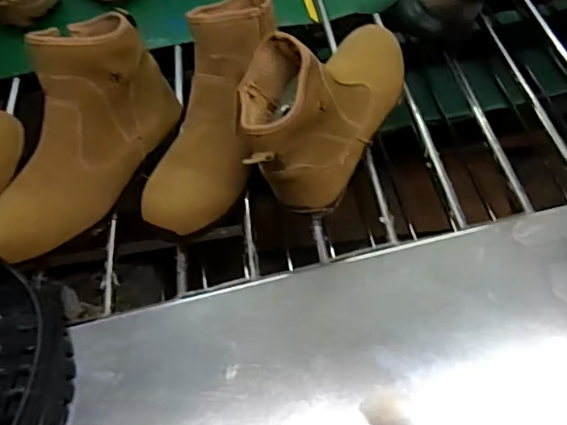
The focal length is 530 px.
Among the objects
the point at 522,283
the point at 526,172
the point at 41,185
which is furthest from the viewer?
the point at 526,172

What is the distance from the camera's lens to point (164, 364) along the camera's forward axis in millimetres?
457

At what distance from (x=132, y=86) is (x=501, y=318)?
1.426ft

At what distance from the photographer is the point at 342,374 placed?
0.432 meters

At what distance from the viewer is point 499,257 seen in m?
0.460

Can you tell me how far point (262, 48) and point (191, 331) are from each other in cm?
25.9

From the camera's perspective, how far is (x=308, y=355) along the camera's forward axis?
17.62 inches

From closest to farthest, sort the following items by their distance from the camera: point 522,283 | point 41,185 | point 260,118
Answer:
point 522,283 → point 260,118 → point 41,185

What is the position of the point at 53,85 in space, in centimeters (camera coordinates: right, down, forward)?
(-21.7, -12.4, 54.6)

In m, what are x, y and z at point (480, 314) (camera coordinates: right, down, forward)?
(0.167, 0.087, 0.436)

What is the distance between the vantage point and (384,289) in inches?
18.21

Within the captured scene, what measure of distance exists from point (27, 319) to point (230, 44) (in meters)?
0.304

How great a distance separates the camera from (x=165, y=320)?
18.93 inches

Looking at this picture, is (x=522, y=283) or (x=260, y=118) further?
(x=260, y=118)

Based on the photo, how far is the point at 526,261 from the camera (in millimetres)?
454

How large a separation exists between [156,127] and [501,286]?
404mm

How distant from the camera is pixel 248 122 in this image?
480 millimetres

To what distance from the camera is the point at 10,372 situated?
1.544 ft

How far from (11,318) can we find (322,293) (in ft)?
0.881

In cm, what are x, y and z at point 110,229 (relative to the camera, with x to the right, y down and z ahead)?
(-17.8, 1.7, 59.0)

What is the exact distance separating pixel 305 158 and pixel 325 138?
1.21 inches

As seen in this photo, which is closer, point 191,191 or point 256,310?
point 256,310

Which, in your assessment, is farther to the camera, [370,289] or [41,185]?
[41,185]
